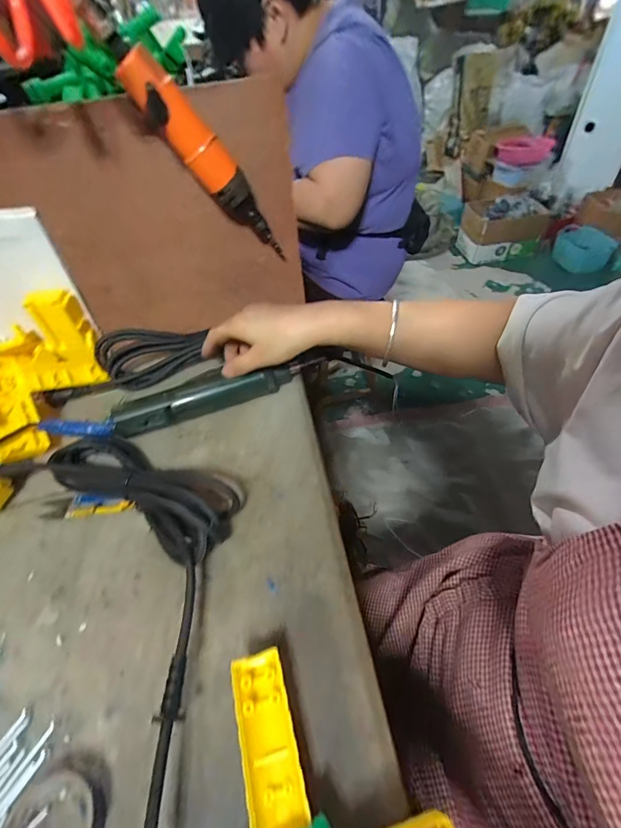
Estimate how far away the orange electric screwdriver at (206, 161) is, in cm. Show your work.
Edge pixels: (112, 38), (284, 259)
True span parallel to the image plane ≈ 29.0 cm
Apparent span = √((284 - 112)² + (259 - 38)²) = 280 px
Focal length ≈ 370 px
Depth = focal length · true span / apparent span = 370 · 29.0 / 280 = 38.3 cm
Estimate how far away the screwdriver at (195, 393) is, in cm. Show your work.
Edge pixels: (69, 436), (319, 357)
True span parallel to the image plane ≈ 30.3 cm
Apparent span = √((319 - 69)² + (436 - 357)²) = 262 px
Depth = focal length · true span / apparent span = 370 · 30.3 / 262 = 42.8 cm
